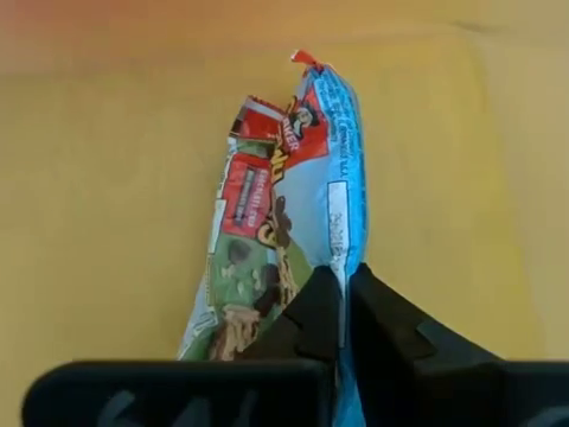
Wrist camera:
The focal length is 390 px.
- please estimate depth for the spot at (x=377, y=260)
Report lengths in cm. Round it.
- 16 cm
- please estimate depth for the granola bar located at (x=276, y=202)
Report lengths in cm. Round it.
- 12 cm
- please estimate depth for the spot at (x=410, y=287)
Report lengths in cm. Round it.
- 16 cm
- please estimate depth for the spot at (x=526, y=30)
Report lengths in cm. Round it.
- 17 cm
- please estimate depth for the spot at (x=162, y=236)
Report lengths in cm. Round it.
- 14 cm
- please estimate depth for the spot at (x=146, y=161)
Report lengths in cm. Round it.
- 14 cm
